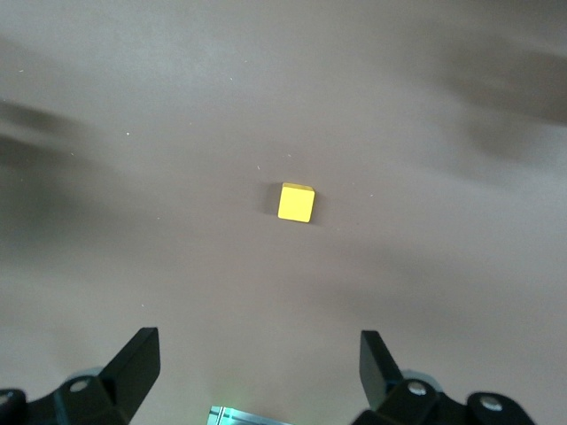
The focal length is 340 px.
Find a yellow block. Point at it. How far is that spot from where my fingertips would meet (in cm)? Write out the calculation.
Where the fingertips would meet: at (263, 338), depth ≈ 16.4 cm
Yellow block: at (296, 201), depth ≈ 52.9 cm
Ahead = object depth - fingertip depth = 52.9 - 16.4 = 36.5 cm
Right of the fingertips ≈ 2.7 cm
Down from the fingertips ≈ -7.9 cm
Distance = √(ahead² + right² + down²) = √(36.5² + 2.7² + (-7.9)²) = 37.4 cm
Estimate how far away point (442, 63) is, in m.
0.521
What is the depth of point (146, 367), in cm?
13.7
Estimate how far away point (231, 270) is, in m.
0.612
